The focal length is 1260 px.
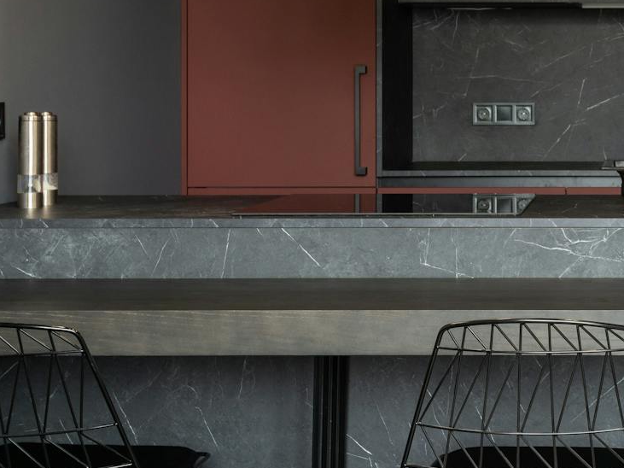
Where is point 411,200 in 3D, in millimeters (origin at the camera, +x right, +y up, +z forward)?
(245, 83, 3130)

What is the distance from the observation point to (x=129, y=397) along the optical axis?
2714 millimetres

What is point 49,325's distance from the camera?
2229 millimetres

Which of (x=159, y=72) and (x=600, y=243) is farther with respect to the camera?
(x=159, y=72)

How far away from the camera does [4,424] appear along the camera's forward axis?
2.28 meters

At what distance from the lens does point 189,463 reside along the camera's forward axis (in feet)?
7.88

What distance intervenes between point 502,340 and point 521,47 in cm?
269

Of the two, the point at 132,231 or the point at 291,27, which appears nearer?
the point at 132,231

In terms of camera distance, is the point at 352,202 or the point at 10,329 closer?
the point at 10,329

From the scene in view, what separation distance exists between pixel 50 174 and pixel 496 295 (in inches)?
49.6

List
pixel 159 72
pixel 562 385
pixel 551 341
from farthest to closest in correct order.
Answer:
1. pixel 159 72
2. pixel 562 385
3. pixel 551 341

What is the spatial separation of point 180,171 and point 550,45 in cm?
145

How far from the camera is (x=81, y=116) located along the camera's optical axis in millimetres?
3659

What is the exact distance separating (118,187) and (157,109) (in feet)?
1.43

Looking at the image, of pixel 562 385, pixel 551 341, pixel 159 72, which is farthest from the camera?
pixel 159 72

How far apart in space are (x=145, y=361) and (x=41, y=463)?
485 millimetres

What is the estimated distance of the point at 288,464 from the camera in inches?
106

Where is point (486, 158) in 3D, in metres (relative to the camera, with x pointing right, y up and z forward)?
(0.66, 0.29, 4.78)

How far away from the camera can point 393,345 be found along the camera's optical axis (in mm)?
2289

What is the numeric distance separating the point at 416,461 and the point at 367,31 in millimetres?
2095

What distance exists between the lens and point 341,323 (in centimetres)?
230

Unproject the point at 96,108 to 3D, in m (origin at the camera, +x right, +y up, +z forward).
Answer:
(-0.60, 0.36, 3.75)

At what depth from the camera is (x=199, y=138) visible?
451 cm
